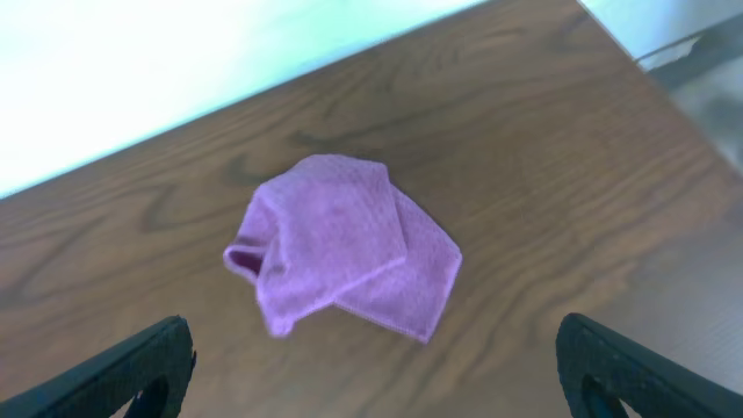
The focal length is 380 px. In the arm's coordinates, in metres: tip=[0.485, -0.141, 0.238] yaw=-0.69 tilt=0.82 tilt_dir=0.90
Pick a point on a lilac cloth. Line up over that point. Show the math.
Lilac cloth: pixel (339, 245)
Where the gripper would land: (375, 356)
Offset right in the picture ≈ -0.030 m
Offset up in the picture ≈ 0.087 m
Picture right, in the arm's axes = (cos(yaw), sin(yaw)) = (cos(-0.69), sin(-0.69)) = (0.771, -0.637)
Picture up, in the arm's axes = (-sin(yaw), cos(yaw)) = (0.637, 0.771)
Move = offset right × picture right + offset up × picture up = -0.030 × (0.771, -0.637) + 0.087 × (0.637, 0.771) = (0.032, 0.086) m
New position = tip + move = (0.485, -0.141) + (0.032, 0.086) = (0.517, -0.055) m
Distance to move = √(0.032² + 0.086²) = 0.092 m
Lined up before the move (within 0.02 m)? 0.092 ≥ 0.02, so no
